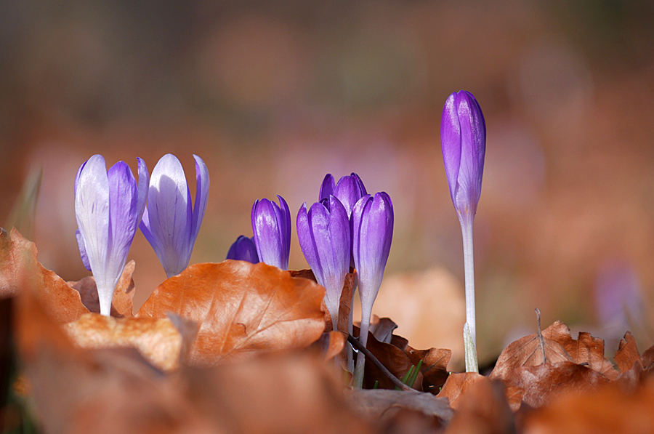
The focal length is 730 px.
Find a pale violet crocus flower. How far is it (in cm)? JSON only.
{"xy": [464, 188], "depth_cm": 27.5}
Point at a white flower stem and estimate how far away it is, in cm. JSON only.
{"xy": [469, 297], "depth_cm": 25.7}
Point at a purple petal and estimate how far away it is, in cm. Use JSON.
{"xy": [94, 216], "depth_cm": 23.9}
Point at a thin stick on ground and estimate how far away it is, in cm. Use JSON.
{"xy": [378, 363], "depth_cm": 23.6}
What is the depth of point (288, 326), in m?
0.216
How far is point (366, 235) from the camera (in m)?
0.251
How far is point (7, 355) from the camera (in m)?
0.187
